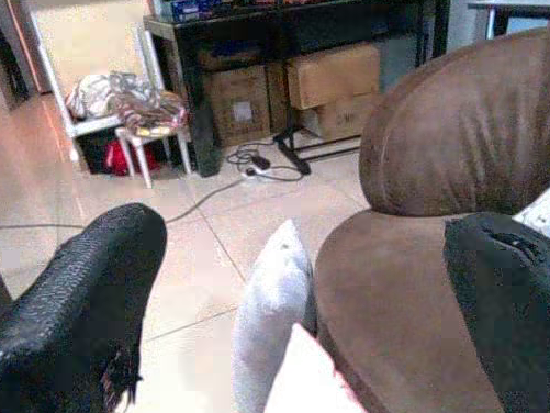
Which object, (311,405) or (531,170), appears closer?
(311,405)

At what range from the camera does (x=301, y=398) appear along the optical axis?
66.5cm

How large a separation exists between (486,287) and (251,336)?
0.76 m

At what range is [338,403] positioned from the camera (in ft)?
2.05

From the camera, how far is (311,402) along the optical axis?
0.65 m

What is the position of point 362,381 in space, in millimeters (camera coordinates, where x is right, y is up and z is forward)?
(121, -240, 621)

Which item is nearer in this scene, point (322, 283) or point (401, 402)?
point (401, 402)

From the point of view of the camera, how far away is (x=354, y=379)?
0.64 metres

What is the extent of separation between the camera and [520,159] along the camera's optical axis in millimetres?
853

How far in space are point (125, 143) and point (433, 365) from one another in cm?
182.9

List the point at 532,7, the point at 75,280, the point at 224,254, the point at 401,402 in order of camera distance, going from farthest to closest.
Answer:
the point at 224,254, the point at 532,7, the point at 401,402, the point at 75,280

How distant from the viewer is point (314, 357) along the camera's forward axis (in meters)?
0.71

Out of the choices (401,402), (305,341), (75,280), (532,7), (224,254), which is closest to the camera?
(75,280)

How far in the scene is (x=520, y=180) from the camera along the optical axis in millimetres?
862

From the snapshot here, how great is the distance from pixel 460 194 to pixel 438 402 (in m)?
0.47

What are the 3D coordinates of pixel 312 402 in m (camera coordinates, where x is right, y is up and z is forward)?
(0.053, -0.279, 0.646)

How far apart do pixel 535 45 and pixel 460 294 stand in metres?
0.94

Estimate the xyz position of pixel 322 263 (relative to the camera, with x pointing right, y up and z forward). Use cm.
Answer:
(8.9, -10.6, 84.7)

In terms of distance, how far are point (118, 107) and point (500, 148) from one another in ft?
5.29

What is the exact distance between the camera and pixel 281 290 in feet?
2.58

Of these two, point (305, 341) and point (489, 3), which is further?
point (489, 3)

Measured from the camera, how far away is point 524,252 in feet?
0.25

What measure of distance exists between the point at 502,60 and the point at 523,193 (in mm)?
259
